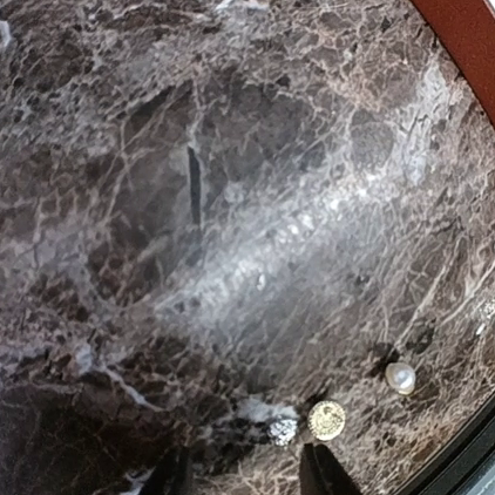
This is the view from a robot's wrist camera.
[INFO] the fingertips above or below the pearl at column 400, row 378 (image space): Below.
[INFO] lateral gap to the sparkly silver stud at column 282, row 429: 1.0 centimeters right.
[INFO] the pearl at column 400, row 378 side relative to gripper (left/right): Right.
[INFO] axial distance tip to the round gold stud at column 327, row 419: 1.6 centimeters.
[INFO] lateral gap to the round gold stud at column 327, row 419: 2.3 centimeters right.
